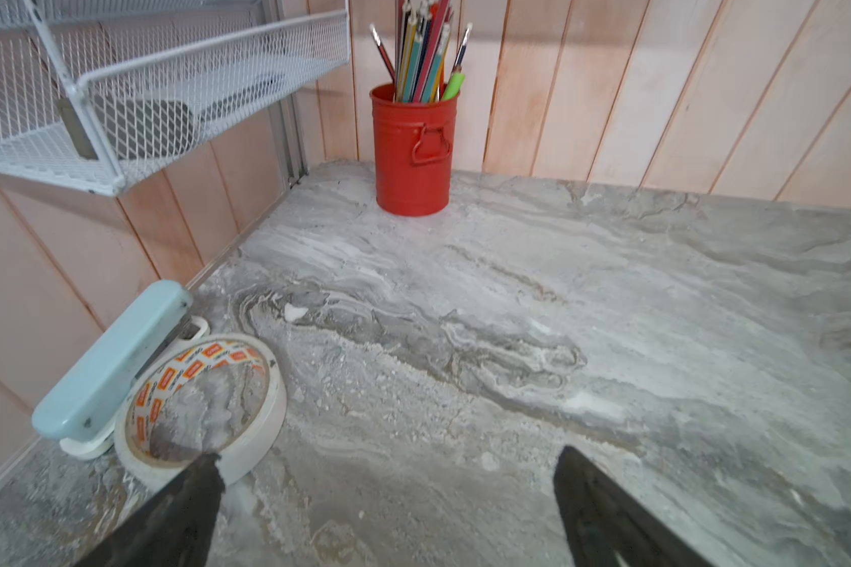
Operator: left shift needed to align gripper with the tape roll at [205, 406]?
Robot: yes
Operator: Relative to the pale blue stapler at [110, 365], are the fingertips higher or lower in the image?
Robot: lower
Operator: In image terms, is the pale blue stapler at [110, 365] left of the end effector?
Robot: yes
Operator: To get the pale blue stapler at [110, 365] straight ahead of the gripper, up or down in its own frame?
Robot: down
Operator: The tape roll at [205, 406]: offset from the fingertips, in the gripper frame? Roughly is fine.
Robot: left by 0.12 meters, down by 0.09 meters, forward by 0.10 meters
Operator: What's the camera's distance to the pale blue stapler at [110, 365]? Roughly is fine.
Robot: 0.20 meters
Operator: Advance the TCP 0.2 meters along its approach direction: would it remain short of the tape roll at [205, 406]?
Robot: no
